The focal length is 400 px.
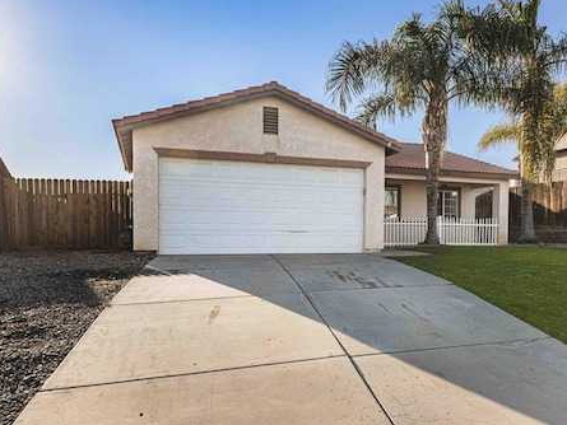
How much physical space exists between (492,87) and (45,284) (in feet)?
43.0

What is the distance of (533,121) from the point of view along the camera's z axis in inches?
517

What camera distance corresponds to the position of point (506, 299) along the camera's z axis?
579 cm

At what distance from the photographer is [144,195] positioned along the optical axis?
1054cm

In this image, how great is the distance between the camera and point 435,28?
12.1 meters

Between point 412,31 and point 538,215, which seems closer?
point 412,31

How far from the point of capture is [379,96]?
46.3ft

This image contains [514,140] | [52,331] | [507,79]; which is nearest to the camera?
[52,331]

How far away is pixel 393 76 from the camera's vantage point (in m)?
12.2

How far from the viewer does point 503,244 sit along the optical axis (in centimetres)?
1497

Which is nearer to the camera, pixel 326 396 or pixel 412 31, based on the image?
pixel 326 396

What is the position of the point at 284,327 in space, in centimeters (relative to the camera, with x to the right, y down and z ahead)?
(3, 141, 488)

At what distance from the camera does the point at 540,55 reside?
1346 cm

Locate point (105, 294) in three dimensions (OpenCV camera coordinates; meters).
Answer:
(-2.72, 1.28, 6.54)

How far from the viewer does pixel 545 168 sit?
13.4m

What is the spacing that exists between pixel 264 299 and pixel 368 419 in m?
3.32

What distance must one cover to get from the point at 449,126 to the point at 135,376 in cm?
1219

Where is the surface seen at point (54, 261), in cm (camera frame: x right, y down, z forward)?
(-525, 115, 998)

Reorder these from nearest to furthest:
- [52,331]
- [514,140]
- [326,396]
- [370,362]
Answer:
[326,396] → [370,362] → [52,331] → [514,140]

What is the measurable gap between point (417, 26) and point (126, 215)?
1077 centimetres

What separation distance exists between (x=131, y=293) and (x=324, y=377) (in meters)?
4.04

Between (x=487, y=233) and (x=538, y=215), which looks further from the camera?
(x=538, y=215)

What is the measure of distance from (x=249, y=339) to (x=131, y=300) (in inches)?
95.1
